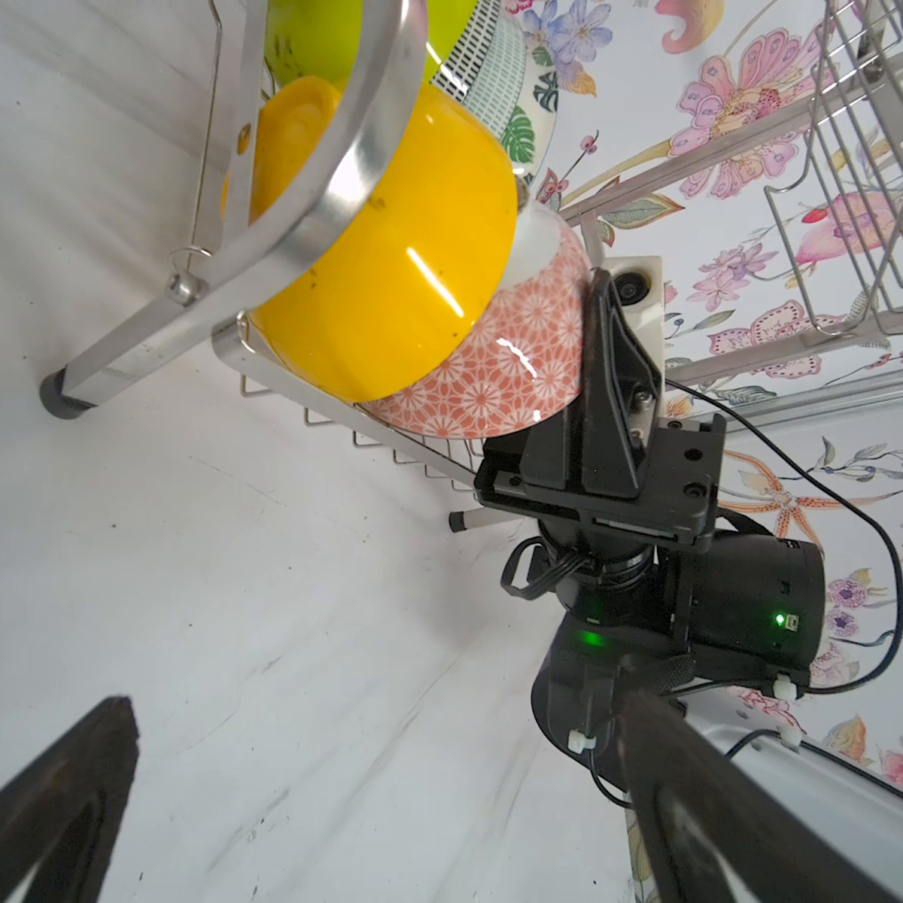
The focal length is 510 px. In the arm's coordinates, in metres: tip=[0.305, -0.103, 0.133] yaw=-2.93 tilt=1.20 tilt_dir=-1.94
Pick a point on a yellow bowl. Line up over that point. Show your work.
Yellow bowl: pixel (385, 305)
Where the gripper would land: (49, 717)
Offset right in the image ≈ 0.018 m
Offset up in the image ≈ 0.108 m
Image right, in the arm's axes = (cos(yaw), sin(yaw)) = (cos(-2.93), sin(-2.93)) = (-0.978, -0.210)
Image up, in the arm's axes = (-sin(yaw), cos(yaw)) = (0.210, -0.978)
Move = offset right × image right + offset up × image up = 0.018 × (-0.978, -0.210) + 0.108 × (0.210, -0.978) = (0.005, -0.109) m
New position = tip + move = (0.305, -0.103) + (0.005, -0.109) = (0.310, -0.212) m
Length of the move = √(0.005² + (-0.109)²) = 0.109 m
Lined up before the move (within 0.02 m)? 0.109 ≥ 0.02, so no
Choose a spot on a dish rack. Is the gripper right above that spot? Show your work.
Dish rack: pixel (225, 280)
Where the gripper would land: (49, 717)
Offset right in the image ≈ -0.027 m, ignoring height (the point only appears right of the landing spot because of the viewpoint)
Offset up in the image ≈ 0.095 m
Image right, in the arm's axes = (cos(yaw), sin(yaw)) = (cos(-2.93), sin(-2.93)) = (-0.978, -0.210)
Image up, in the arm's axes = (-sin(yaw), cos(yaw)) = (0.210, -0.978)
Move = offset right × image right + offset up × image up = -0.027 × (-0.978, -0.210) + 0.095 × (0.210, -0.978) = (0.046, -0.087) m
New position = tip + move = (0.305, -0.103) + (0.046, -0.087) = (0.351, -0.190) m
Length of the move = √(0.046² + (-0.087)²) = 0.098 m
Lined up (within 0.02 m)? 0.098 ≥ 0.02, so no
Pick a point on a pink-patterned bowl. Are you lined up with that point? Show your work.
Pink-patterned bowl: pixel (506, 381)
Where the gripper would land: (49, 717)
Offset right in the image ≈ 0.066 m
Offset up in the image ≈ 0.099 m
Image right, in the arm's axes = (cos(yaw), sin(yaw)) = (cos(-2.93), sin(-2.93)) = (-0.978, -0.210)
Image up, in the arm's axes = (-sin(yaw), cos(yaw)) = (0.210, -0.978)
Move = offset right × image right + offset up × image up = 0.066 × (-0.978, -0.210) + 0.099 × (0.210, -0.978) = (-0.044, -0.111) m
New position = tip + move = (0.305, -0.103) + (-0.044, -0.111) = (0.261, -0.214) m
Length of the move = √((-0.044)² + (-0.111)²) = 0.119 m
Lined up (within 0.02 m)? 0.119 ≥ 0.02, so no
